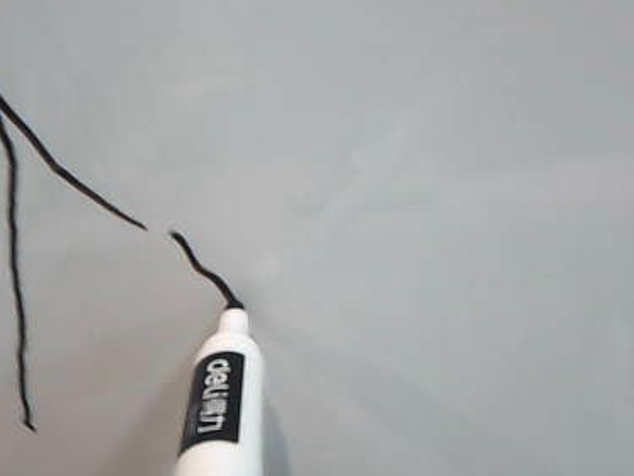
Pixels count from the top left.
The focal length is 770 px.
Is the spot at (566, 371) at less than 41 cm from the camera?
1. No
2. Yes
2
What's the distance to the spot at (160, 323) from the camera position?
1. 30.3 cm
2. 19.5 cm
2
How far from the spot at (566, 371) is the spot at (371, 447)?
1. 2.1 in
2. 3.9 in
1
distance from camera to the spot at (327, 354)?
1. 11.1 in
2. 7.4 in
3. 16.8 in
2
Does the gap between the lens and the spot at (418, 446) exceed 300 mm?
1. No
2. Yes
1
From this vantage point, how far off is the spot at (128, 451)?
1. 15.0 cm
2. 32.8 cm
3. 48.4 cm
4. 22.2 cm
4
